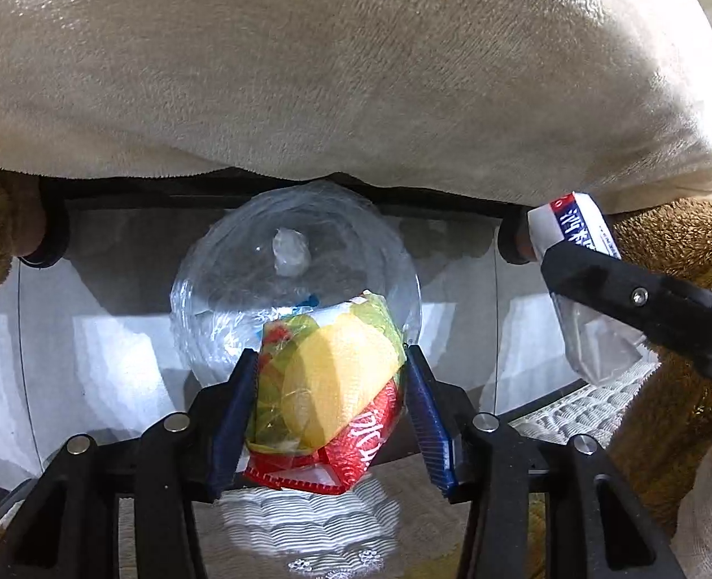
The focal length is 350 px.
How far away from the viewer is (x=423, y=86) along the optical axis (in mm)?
100

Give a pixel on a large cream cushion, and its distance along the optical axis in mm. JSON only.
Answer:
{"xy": [303, 36], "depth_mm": 74}

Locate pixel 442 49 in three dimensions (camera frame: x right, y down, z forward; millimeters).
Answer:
(27, -69, 82)

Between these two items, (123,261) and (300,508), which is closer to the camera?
(300,508)

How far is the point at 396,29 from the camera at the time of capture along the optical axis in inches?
2.92

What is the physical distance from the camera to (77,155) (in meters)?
0.10

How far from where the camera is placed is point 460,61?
8.7cm

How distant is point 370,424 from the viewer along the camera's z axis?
0.10 metres

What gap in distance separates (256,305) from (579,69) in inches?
16.51

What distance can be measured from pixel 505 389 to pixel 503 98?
61.2 centimetres

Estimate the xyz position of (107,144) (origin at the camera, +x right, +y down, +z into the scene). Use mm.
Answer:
(-98, -57, 104)

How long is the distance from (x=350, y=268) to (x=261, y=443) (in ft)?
1.23

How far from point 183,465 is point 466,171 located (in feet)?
0.58

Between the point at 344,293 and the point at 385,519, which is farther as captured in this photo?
the point at 344,293

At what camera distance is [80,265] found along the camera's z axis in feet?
1.19

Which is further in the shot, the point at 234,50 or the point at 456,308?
the point at 456,308

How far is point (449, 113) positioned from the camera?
0.12 meters

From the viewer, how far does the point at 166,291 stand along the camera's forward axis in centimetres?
40.9
